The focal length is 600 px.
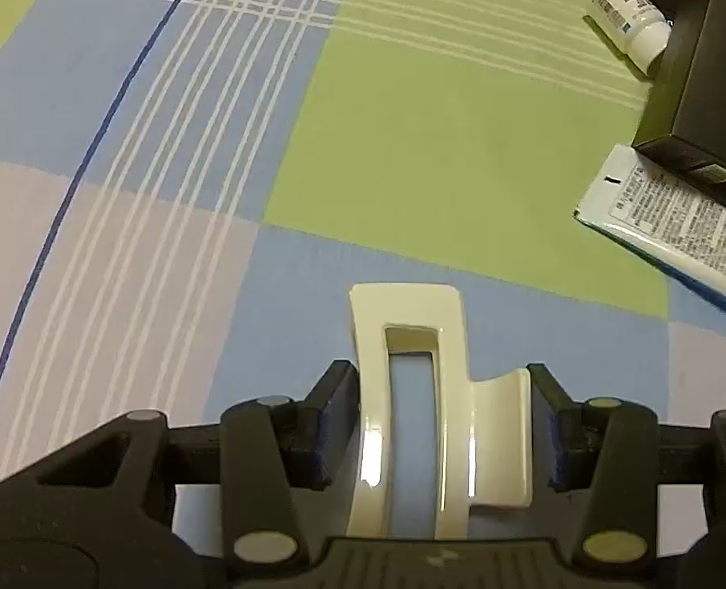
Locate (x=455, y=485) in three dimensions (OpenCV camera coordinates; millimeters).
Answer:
(23, 50, 150)

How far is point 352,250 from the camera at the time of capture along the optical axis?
199 mm

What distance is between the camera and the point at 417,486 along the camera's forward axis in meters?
0.164

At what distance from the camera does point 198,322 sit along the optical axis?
186 mm

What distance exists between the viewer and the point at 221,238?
19.7 centimetres

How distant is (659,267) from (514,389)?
9.8 cm

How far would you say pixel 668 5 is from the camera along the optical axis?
0.253 meters

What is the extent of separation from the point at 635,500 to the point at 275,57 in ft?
0.698

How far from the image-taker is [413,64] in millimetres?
232

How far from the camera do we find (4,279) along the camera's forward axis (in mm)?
185

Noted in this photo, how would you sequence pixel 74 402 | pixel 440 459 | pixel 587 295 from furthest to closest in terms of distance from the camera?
pixel 587 295, pixel 74 402, pixel 440 459

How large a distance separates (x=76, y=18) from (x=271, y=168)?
12.8 cm

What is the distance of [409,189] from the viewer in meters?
0.210

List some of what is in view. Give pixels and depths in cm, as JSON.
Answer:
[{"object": "small white bottle", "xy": [628, 19], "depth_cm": 23.1}, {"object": "tube", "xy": [725, 241], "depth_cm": 19.8}]

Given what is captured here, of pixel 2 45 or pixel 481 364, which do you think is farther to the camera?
pixel 2 45

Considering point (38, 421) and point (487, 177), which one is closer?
point (38, 421)

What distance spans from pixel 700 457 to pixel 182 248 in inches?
6.50

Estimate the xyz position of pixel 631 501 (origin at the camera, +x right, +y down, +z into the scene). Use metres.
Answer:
(0.034, 0.028, 0.069)
